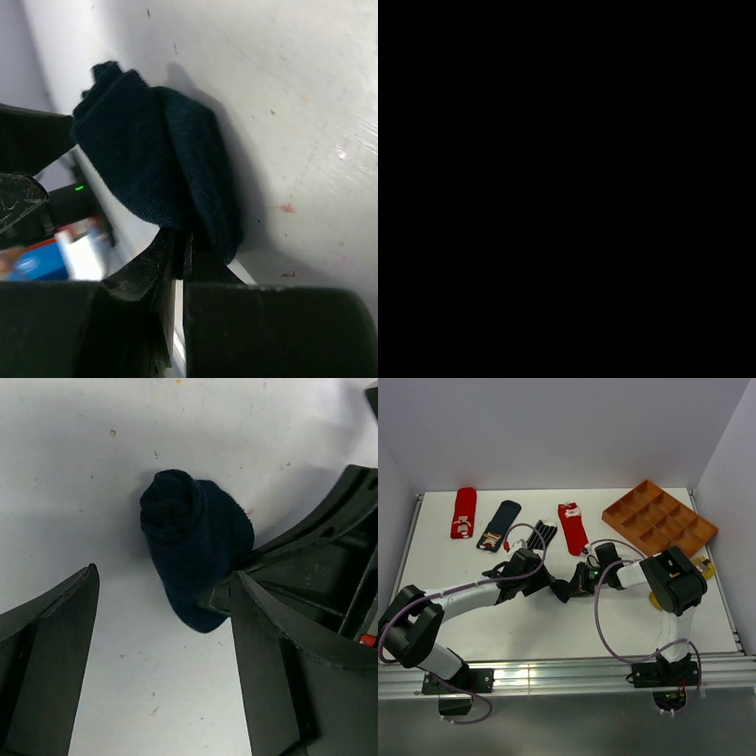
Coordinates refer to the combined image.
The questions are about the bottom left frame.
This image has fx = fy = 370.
Q1. Determine whether the rolled navy fabric sock at column 193, row 544 is positioned to the right of the gripper in the frame. (yes/no)
A1. yes

Q2. Along the approach axis only, how far from the fingertips to the rolled navy fabric sock at column 193, row 544?
A2. About 2.7 cm along the axis.

